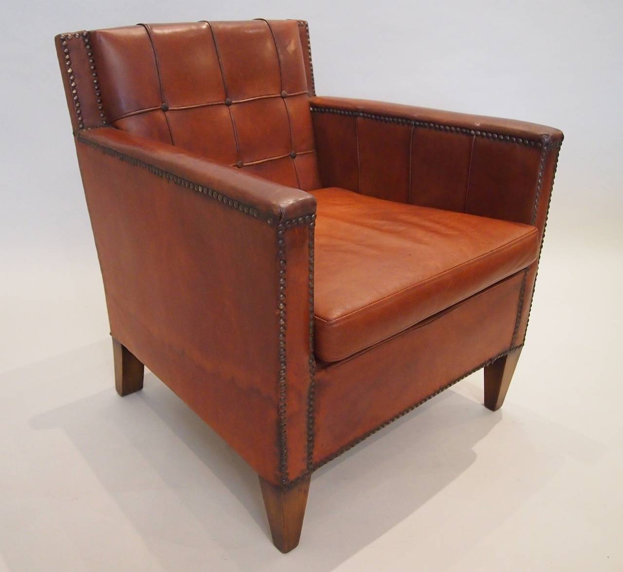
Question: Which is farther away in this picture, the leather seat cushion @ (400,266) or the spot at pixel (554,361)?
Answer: spot at pixel (554,361)

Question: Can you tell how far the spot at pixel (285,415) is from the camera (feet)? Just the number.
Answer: 5.7

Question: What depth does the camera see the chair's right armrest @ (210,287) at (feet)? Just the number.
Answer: 5.8

